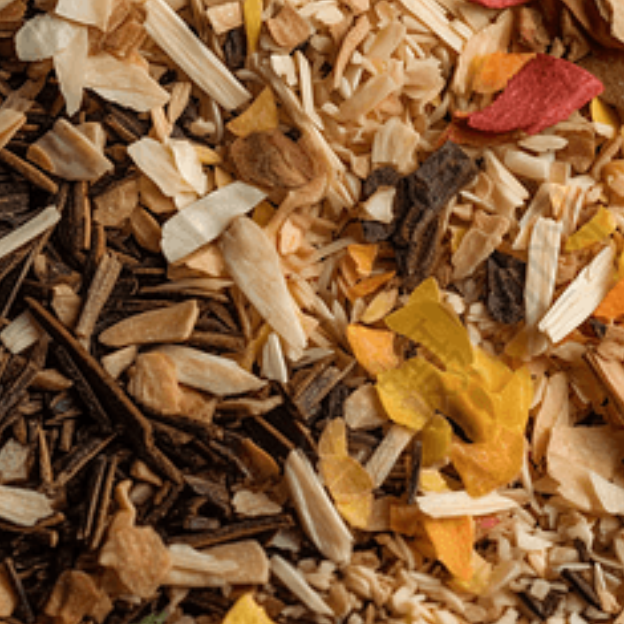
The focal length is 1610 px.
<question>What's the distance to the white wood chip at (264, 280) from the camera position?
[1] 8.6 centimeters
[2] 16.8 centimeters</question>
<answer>[2]</answer>
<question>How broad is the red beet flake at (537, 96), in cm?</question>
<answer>0.7 centimeters</answer>
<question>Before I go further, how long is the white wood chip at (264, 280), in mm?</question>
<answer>15 millimeters</answer>
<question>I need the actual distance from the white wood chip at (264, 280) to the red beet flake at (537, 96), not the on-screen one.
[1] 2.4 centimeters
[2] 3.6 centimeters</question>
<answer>[2]</answer>
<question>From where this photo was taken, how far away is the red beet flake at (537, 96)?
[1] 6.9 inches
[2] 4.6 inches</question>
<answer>[1]</answer>
